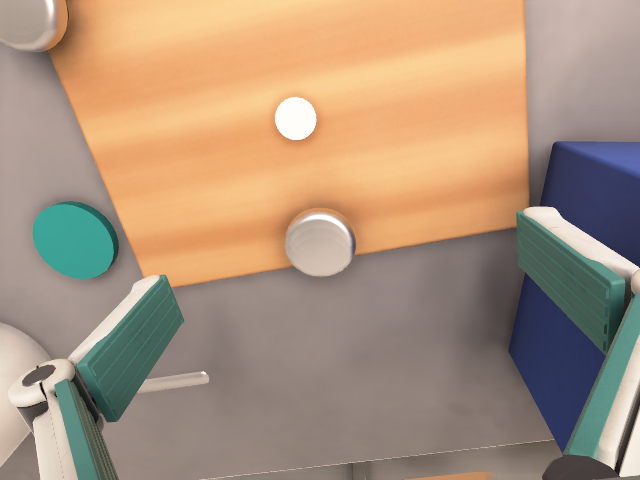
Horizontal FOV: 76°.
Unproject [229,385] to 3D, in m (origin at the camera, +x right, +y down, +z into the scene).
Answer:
(-0.061, 0.098, 0.276)

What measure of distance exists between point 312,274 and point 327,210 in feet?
0.111

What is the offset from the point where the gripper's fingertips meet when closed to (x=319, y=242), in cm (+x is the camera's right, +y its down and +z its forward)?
(-0.8, -1.1, 2.9)

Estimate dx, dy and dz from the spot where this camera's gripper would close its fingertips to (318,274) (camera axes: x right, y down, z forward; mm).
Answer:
(-8, 5, 36)

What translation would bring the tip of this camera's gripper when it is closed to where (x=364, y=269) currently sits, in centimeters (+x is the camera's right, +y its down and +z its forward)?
(1.9, 0.5, 6.6)

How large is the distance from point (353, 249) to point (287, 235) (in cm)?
3.3

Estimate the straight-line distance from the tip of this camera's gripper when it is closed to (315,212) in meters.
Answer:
0.037

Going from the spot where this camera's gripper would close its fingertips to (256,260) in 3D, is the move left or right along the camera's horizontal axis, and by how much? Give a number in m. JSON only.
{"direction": "left", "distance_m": 0.043}

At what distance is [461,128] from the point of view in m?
0.200

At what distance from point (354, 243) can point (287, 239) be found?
33 mm

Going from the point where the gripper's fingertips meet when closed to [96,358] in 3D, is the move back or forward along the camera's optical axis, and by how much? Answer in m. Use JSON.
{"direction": "back", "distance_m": 0.044}

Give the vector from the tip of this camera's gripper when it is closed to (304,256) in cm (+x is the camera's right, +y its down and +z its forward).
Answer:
(-1.5, -0.4, 3.2)

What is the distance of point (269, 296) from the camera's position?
247mm

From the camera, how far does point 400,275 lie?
23.8 centimetres

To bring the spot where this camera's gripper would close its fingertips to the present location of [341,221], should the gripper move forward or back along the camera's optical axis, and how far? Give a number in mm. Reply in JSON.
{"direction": "forward", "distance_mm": 25}

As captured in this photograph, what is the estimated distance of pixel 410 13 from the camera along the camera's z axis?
18.2 centimetres

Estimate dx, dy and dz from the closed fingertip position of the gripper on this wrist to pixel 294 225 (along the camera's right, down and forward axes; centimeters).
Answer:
(-2.0, -1.9, 2.7)

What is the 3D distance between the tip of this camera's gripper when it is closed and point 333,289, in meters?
0.074

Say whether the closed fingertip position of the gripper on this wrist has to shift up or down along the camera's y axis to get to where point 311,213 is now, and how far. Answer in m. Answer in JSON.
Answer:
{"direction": "up", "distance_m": 0.025}

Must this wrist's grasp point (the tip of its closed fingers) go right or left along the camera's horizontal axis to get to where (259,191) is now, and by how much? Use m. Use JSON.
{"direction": "left", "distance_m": 0.039}
